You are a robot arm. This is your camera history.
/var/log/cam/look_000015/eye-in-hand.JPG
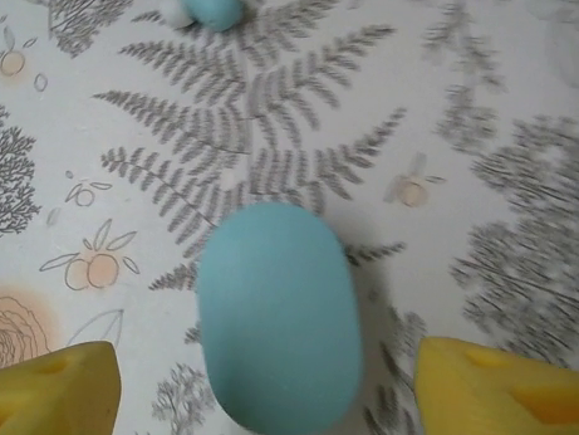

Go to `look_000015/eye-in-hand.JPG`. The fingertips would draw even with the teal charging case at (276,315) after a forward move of 3 centimetres.
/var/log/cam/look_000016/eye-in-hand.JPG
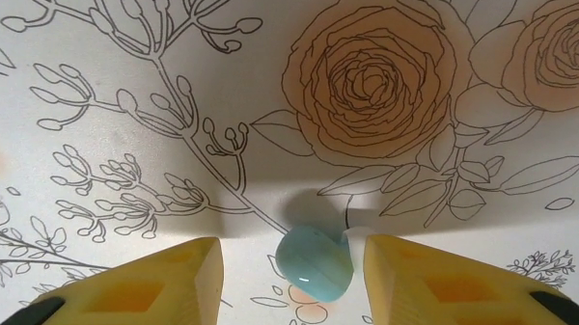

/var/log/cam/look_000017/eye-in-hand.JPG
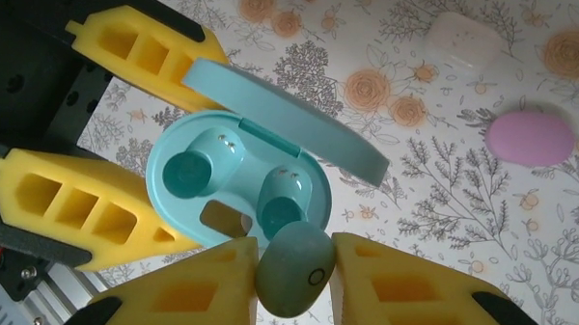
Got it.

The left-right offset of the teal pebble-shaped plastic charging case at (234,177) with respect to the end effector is 2 centimetres left.
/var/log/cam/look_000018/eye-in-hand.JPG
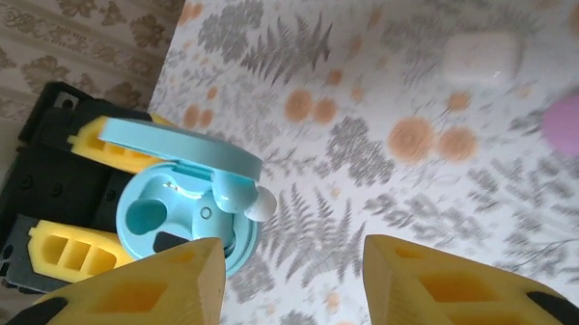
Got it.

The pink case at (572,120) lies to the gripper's right.
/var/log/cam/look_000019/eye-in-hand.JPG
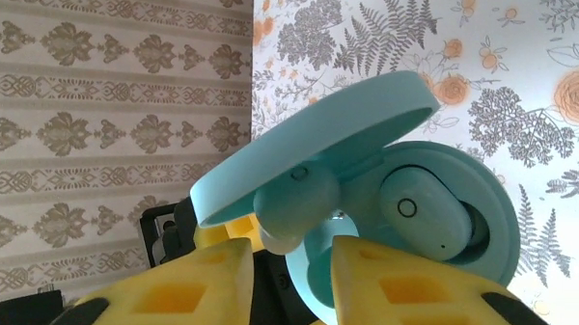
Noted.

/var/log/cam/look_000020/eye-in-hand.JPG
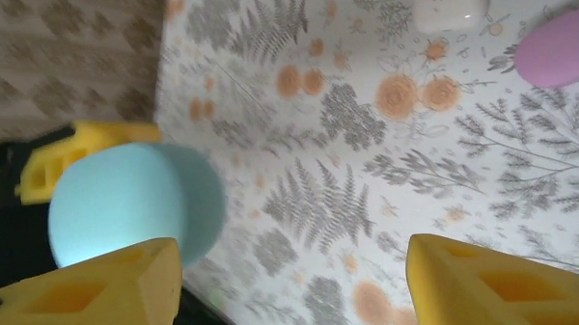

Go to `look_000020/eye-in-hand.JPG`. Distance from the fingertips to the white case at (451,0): 26 centimetres.
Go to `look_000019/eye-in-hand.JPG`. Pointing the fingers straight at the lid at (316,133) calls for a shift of 0 centimetres right and 4 centimetres up.
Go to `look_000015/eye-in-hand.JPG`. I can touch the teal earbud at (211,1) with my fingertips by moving 2 centimetres left, 6 centimetres up and 10 centimetres forward.
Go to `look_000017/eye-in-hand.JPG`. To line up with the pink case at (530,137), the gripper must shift right.
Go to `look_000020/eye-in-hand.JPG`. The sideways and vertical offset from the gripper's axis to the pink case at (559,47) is 17 centimetres right and 1 centimetre up.
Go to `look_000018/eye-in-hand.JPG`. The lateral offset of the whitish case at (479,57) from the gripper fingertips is 16 centimetres right.
